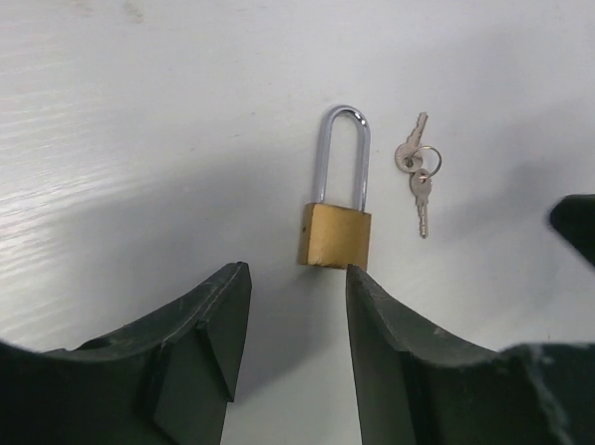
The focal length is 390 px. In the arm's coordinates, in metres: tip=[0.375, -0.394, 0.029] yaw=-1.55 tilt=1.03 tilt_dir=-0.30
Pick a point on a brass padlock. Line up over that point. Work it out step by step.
Brass padlock: pixel (336, 233)
Going straight down, the gripper lands at: (284, 268)
Gap right in the picture ≈ 0.019 m
Gap up in the picture ≈ 0.015 m
Picture right, in the arm's axes = (cos(yaw), sin(yaw)) = (cos(-1.55), sin(-1.55)) = (0.021, -1.000)
Picture up, in the arm's axes = (-sin(yaw), cos(yaw)) = (1.000, 0.021)
Move = gap right * picture right + gap up * picture up = 0.019 * (0.021, -1.000) + 0.015 * (1.000, 0.021) = (0.015, -0.019) m
Target = tip + move = (0.375, -0.394) + (0.015, -0.019) = (0.390, -0.413) m
Length of the move = sqrt(0.015^2 + (-0.019)^2) = 0.024 m
Lined up before moving (within 0.02 m)? 0.024 >= 0.02, so no
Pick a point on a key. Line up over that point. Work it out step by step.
Key: pixel (420, 179)
Going straight down, the gripper lands at: (284, 268)
Gap right in the picture ≈ 0.071 m
Gap up in the picture ≈ 0.043 m
Picture right, in the arm's axes = (cos(yaw), sin(yaw)) = (cos(-1.55), sin(-1.55)) = (0.021, -1.000)
Picture up, in the arm's axes = (-sin(yaw), cos(yaw)) = (1.000, 0.021)
Move = gap right * picture right + gap up * picture up = 0.071 * (0.021, -1.000) + 0.043 * (1.000, 0.021) = (0.044, -0.070) m
Target = tip + move = (0.375, -0.394) + (0.044, -0.070) = (0.419, -0.464) m
Length of the move = sqrt(0.044^2 + (-0.070)^2) = 0.083 m
Lined up before moving (within 0.02 m)? 0.083 >= 0.02, so no
